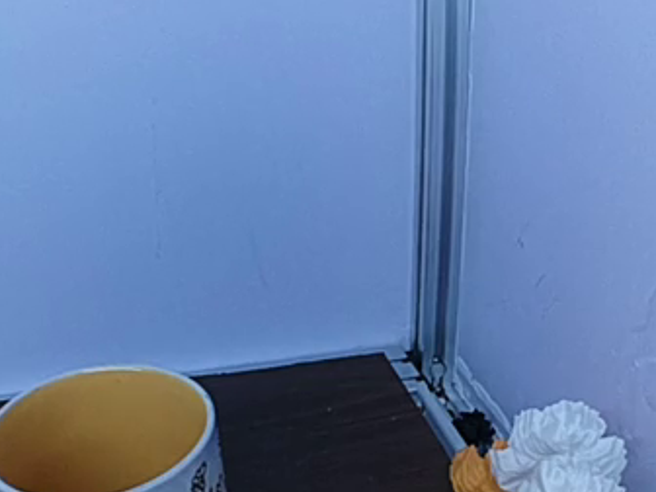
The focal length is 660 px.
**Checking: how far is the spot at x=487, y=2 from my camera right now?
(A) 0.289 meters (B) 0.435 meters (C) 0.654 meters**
(B)

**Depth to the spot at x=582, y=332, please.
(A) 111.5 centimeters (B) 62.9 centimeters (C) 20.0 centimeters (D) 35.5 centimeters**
(D)

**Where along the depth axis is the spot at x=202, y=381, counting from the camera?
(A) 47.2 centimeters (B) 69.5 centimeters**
(A)

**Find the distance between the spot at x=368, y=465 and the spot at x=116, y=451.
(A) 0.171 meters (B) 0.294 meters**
(A)

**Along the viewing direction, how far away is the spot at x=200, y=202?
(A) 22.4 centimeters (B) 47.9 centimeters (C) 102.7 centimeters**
(B)

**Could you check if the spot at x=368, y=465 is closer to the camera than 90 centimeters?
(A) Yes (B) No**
(A)

